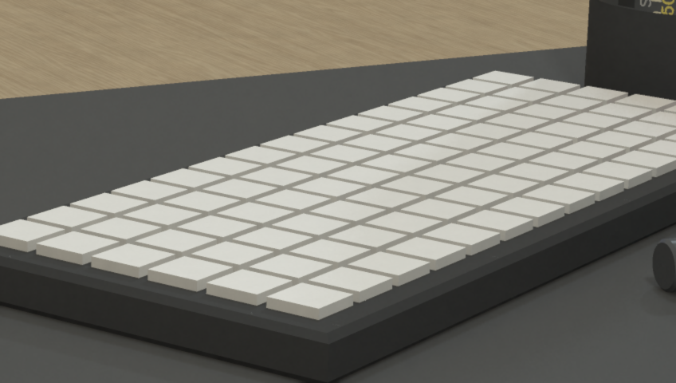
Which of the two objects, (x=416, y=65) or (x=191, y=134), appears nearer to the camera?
(x=191, y=134)

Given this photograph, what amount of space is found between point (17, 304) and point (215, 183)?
97mm

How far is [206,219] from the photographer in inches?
28.67

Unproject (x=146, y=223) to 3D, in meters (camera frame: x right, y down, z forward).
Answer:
(-0.054, 0.009, 0.725)

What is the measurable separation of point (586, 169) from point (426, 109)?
0.292 feet

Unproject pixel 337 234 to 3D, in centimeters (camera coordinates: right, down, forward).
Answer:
(0.0, 1.2, 71.7)

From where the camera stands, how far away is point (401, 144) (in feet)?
2.698

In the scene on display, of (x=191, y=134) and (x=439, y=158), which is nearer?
(x=439, y=158)

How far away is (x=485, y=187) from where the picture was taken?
773 mm

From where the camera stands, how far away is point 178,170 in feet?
2.561

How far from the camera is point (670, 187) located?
2.612 ft

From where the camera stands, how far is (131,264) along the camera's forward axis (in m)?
0.682

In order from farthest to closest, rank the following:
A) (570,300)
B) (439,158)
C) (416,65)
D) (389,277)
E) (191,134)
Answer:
(416,65) > (191,134) > (439,158) > (570,300) > (389,277)

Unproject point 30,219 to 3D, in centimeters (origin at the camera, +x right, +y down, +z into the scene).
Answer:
(-8.6, 0.8, 72.3)

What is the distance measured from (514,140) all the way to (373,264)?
15.6 centimetres

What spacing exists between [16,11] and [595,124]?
4.485 meters

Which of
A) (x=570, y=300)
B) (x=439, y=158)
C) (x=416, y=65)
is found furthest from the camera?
(x=416, y=65)

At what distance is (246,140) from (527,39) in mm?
4311

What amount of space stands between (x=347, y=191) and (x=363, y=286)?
0.097m

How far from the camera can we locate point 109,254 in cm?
69.0

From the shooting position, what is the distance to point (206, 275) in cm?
67.5

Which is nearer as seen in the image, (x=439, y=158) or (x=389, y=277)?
(x=389, y=277)

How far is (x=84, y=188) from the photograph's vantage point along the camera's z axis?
0.822m
